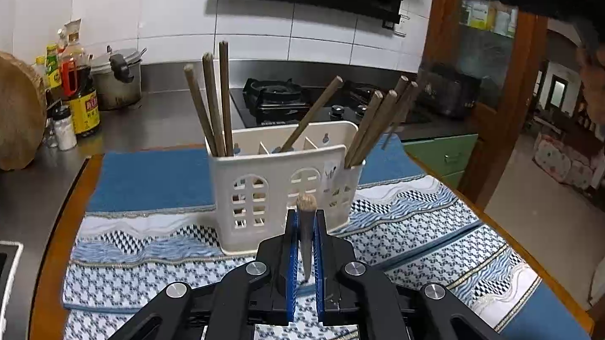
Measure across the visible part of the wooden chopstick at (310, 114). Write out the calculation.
True size: about 9.1 cm
Edges: (282, 151), (340, 77)
Size in pixels = sqrt((340 - 282)^2 + (151 - 77)^2) = 94 px
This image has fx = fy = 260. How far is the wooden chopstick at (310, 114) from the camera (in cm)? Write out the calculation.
Depth = focal length * true size / size in pixels = 260 * 9.1 / 94 = 25.2 cm
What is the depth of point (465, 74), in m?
0.958
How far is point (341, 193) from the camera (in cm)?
33.4
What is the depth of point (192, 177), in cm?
42.1
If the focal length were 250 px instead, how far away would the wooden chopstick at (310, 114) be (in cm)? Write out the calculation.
Depth = focal length * true size / size in pixels = 250 * 9.1 / 94 = 24.2 cm
